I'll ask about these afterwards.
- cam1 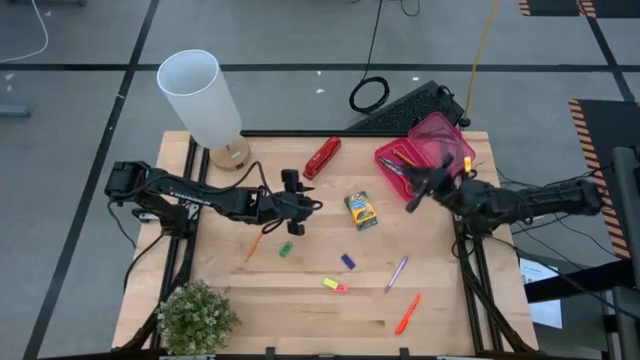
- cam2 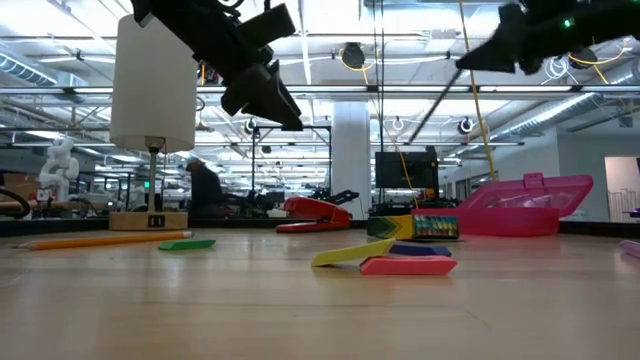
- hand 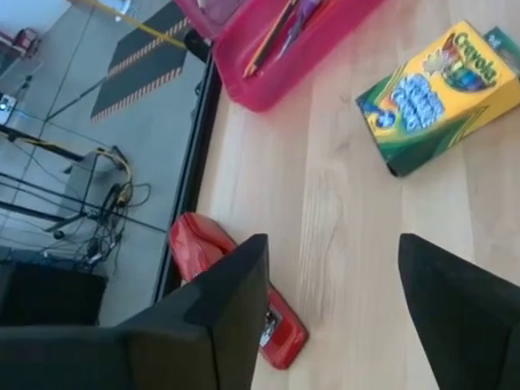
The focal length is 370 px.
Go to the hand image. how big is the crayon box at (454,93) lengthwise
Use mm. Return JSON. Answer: {"estimate_mm": 114}
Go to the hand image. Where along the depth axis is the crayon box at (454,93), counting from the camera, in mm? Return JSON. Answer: {"estimate_mm": 243}
